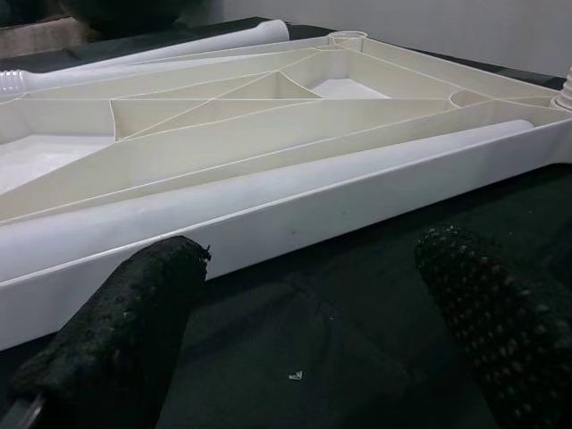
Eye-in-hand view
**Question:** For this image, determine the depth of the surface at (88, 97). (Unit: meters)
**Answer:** about 0.362 meters

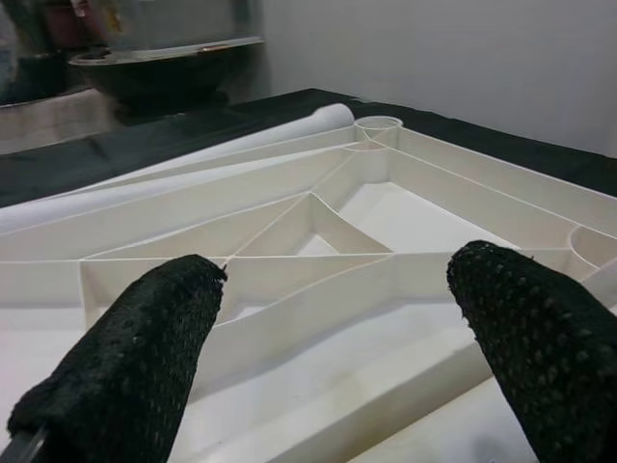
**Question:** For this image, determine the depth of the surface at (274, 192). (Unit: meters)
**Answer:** about 0.330 meters

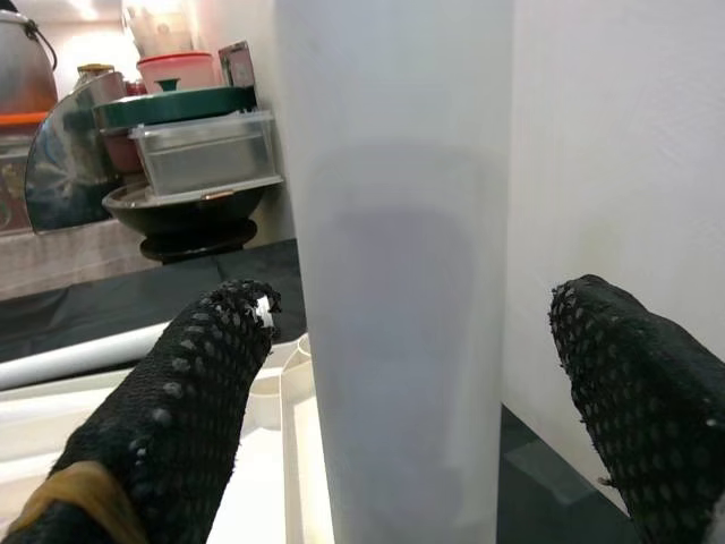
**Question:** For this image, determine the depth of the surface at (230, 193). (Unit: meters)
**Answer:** about 0.895 meters

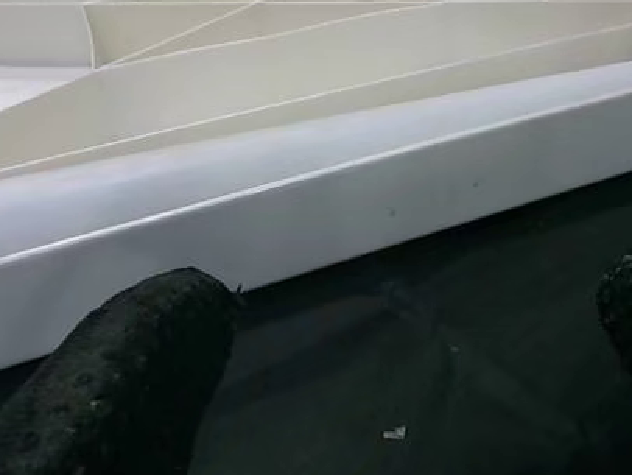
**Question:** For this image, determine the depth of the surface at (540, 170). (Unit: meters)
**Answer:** about 0.208 meters

